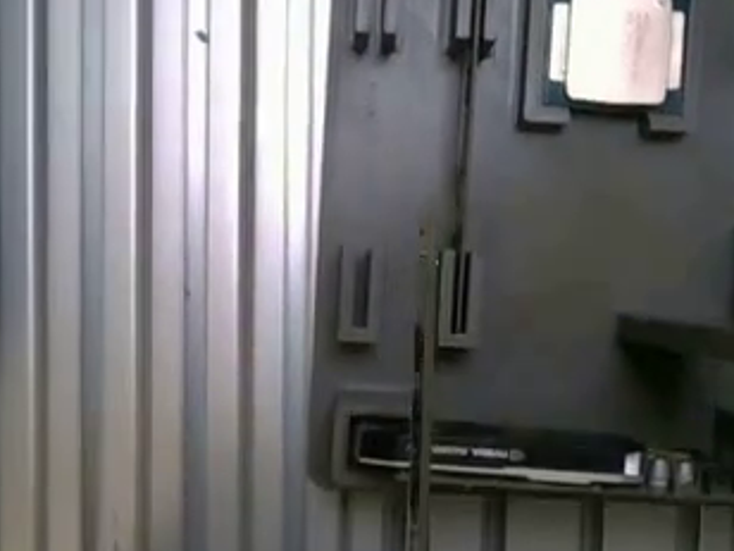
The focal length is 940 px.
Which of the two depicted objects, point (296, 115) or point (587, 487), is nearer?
point (587, 487)

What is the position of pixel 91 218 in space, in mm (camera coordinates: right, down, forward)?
(-107, -22, 364)

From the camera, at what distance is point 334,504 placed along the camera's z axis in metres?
0.364

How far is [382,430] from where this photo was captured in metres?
0.319

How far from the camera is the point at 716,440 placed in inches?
14.36

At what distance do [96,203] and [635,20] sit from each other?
0.701ft

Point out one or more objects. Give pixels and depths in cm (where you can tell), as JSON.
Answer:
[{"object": "ram", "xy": [418, 456]}, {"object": "grey fixture tray", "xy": [532, 239], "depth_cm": 36.3}]

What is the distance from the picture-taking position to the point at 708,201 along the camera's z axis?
0.367 meters

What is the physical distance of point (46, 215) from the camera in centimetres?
36.2

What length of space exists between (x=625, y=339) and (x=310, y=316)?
0.120 metres

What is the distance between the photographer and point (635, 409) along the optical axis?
0.364 metres

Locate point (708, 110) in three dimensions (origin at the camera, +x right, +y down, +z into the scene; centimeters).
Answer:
(13.1, -6.2, 36.7)

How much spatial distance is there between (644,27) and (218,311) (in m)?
0.191

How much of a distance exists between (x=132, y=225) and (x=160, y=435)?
0.270 feet

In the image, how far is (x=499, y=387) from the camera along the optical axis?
0.361 meters

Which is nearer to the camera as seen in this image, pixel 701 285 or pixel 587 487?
pixel 587 487

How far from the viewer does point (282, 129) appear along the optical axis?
1.205 feet
